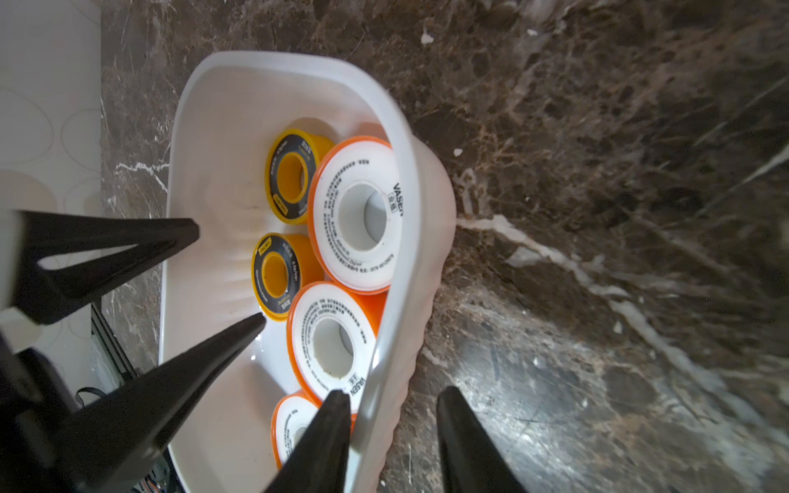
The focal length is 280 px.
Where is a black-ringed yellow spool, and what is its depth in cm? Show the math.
Location: (297, 153)
Endpoints: (276, 215), (307, 132)
Size in the image = √((307 − 276)² + (215 − 132)²) = 89 px
Physical size ≈ 5.4 cm
Distance from the camera = focal length × physical size / size in the image = 280 × 5.4 / 89 = 17.0 cm
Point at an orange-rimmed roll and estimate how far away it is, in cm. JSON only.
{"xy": [349, 322], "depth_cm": 14.6}
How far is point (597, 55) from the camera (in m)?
0.104
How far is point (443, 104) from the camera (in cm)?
13.7
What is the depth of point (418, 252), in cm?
7.8
